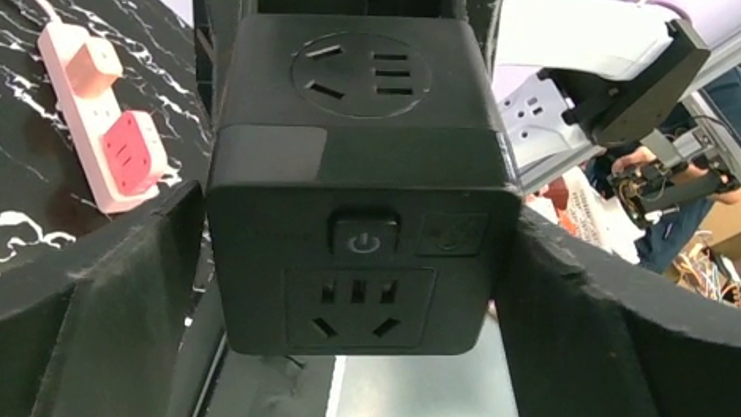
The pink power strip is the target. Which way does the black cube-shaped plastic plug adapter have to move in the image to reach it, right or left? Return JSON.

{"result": "left"}

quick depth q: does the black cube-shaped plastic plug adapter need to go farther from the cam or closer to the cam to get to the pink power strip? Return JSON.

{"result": "farther"}

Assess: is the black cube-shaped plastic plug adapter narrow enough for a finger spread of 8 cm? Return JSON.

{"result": true}

